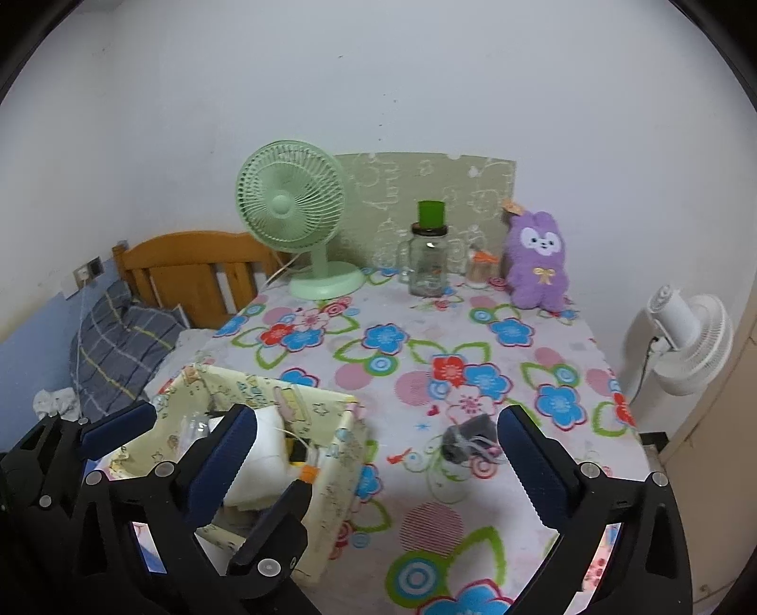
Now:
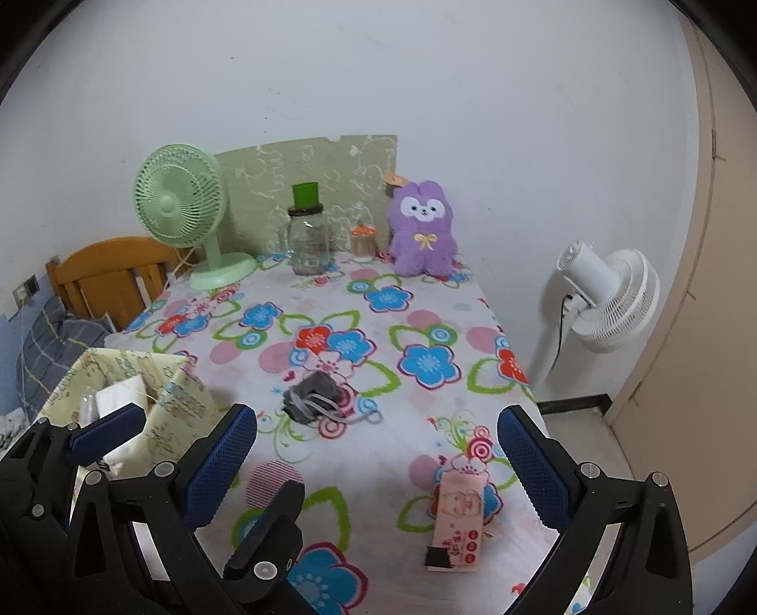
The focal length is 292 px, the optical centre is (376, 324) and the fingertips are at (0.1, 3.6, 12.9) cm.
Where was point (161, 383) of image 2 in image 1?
[303, 418]
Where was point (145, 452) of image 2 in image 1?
[320, 514]
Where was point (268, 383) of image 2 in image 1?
[411, 416]
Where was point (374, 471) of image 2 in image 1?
[524, 511]
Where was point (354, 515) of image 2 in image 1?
[508, 552]
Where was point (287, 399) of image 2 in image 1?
[451, 441]
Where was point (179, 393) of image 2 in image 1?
[349, 440]
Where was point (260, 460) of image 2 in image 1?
[415, 500]
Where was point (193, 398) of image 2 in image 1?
[357, 441]
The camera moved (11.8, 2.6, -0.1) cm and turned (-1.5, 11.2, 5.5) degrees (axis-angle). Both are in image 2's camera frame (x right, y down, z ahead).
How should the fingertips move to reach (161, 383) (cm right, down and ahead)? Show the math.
Match in image 1: (303, 418)
Lens distortion: too large to triangulate
Estimated depth: about 24.3 cm
Right of the camera: about -22.8 cm
Down from the camera: about 6.3 cm
From the fingertips = (right, down, depth) - fingertips = (-22.8, 6.3, 24.3) - (0.1, 3.6, 12.9) = (-22.9, 2.7, 11.4) cm
If I closed now, would that point be between the fingertips? no
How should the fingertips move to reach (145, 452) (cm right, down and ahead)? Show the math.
Match in image 1: (320, 514)
Lens distortion: too large to triangulate
Estimated depth: about 15.2 cm
Right of the camera: about -17.4 cm
Down from the camera: about 9.7 cm
From the fingertips = (right, down, depth) - fingertips = (-17.4, 9.7, 15.2) - (0.1, 3.6, 12.9) = (-17.5, 6.1, 2.3) cm
If I closed now, would that point be between the fingertips? no
